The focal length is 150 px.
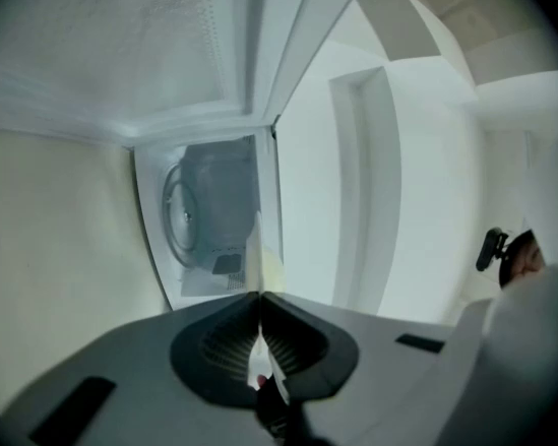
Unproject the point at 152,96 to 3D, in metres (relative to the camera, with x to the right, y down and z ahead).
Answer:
(-0.115, -0.119, 0.088)

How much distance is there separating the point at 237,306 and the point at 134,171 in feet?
0.945

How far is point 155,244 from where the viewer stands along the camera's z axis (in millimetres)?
217

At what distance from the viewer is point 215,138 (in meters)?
0.205

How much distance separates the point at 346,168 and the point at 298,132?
23.1 cm

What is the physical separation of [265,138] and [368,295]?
0.787 meters

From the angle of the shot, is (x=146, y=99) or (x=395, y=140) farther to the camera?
(x=395, y=140)

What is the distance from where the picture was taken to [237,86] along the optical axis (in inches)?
4.21

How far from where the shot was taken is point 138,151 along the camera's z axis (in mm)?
173

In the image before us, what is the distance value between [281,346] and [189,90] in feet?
0.727

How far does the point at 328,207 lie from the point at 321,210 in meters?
0.032

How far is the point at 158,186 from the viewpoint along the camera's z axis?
0.210 m

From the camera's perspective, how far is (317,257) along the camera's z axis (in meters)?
0.635

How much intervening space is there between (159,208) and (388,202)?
2.268 feet

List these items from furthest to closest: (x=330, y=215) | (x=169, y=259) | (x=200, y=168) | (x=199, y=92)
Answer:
(x=330, y=215)
(x=200, y=168)
(x=169, y=259)
(x=199, y=92)

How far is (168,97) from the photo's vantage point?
0.322 ft

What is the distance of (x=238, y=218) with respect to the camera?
0.479m

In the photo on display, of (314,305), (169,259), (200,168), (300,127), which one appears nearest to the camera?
(314,305)

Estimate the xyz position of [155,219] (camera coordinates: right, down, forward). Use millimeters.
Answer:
(-208, -3, 211)

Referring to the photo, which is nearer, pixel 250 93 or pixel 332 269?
pixel 250 93

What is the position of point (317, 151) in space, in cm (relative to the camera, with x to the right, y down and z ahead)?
(14.6, -26.0, 52.9)

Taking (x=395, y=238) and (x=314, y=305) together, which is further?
(x=395, y=238)

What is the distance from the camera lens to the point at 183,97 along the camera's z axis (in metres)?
0.106
